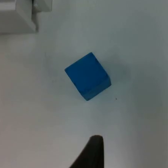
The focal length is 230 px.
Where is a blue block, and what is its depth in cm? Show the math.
Position in the image: (87, 76)
Edges: (77, 60), (99, 92)
Apparent size = sqrt((99 - 77)^2 + (92 - 60)^2) = 39 px
Actual size: about 6.3 cm
Depth = focal length * actual size / apparent size = 230 * 6.3 / 39 = 37.2 cm
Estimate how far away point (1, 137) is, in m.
0.375
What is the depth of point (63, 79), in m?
0.392
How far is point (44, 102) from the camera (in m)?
0.385
